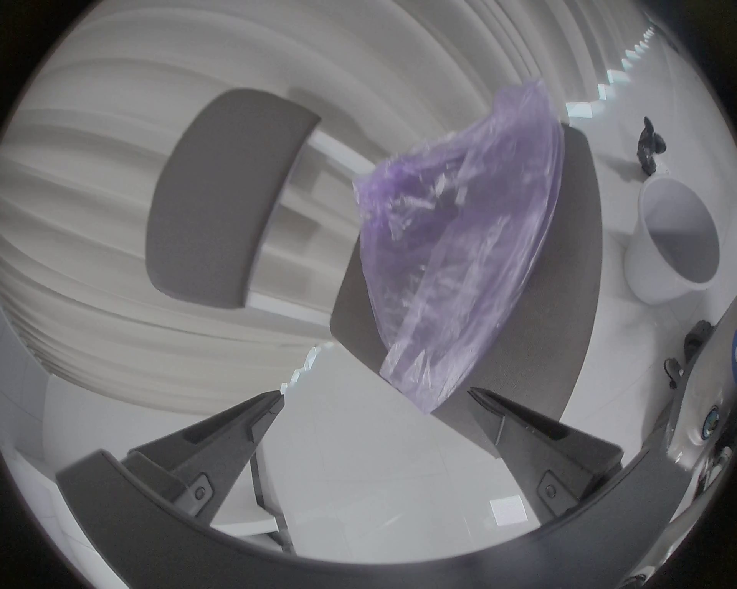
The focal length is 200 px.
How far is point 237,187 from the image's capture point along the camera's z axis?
0.832 ft

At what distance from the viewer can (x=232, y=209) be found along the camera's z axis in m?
0.26

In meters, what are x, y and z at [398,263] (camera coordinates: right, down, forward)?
(0.037, -0.038, 0.233)

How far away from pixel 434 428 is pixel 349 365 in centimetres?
55.3

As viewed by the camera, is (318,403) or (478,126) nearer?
(478,126)

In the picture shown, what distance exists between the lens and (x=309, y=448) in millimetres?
1037

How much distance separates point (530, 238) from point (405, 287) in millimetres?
131

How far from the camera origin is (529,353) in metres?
0.13

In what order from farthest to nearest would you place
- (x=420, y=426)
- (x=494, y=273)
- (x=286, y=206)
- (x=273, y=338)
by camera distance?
(x=273, y=338)
(x=420, y=426)
(x=286, y=206)
(x=494, y=273)

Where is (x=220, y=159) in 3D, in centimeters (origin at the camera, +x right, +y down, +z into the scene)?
(-23.3, -21.5, 22.9)

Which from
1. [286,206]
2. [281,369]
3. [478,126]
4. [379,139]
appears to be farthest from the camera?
[281,369]

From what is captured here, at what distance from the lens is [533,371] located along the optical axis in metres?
0.12

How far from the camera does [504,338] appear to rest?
149 millimetres

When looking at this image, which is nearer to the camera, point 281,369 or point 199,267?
point 199,267

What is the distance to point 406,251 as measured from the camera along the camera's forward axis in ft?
0.76

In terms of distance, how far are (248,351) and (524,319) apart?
121.8cm

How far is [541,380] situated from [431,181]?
9.77 inches

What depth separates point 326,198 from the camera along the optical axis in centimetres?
46.6

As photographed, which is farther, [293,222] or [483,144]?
[293,222]

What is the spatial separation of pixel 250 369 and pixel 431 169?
1404 millimetres

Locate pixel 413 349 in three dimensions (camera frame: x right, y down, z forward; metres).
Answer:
(0.046, 0.054, 0.191)

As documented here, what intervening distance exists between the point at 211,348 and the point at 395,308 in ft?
3.72

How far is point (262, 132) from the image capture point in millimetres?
250
